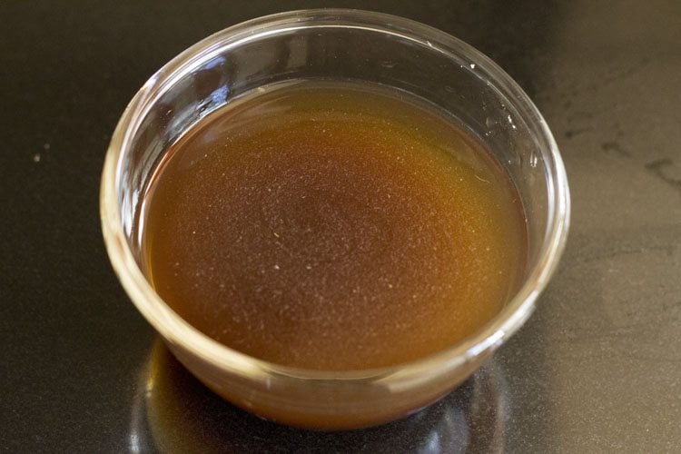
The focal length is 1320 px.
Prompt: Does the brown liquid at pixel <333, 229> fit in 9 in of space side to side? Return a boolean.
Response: True

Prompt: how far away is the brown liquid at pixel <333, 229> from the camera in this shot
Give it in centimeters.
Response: 36.1

